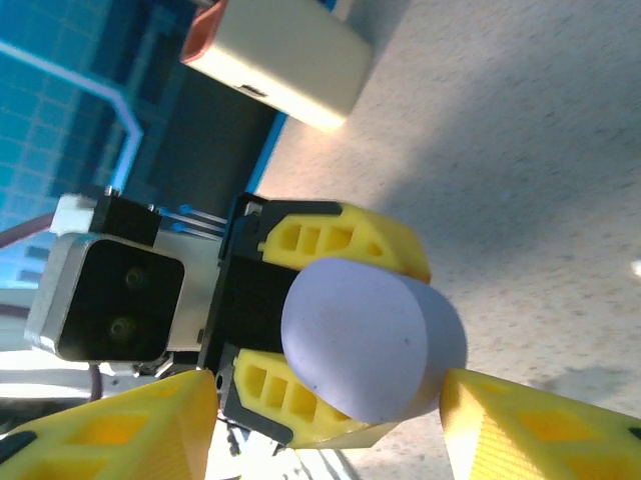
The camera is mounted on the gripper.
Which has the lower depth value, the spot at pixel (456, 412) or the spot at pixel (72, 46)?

The spot at pixel (456, 412).

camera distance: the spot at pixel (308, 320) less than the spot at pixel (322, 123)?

Yes.

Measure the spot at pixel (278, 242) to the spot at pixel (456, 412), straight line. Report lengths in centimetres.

Approximately 9.0 cm.

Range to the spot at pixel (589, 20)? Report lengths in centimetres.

Approximately 30.2 cm.

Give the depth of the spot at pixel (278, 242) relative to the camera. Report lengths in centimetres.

Approximately 15.2 cm.

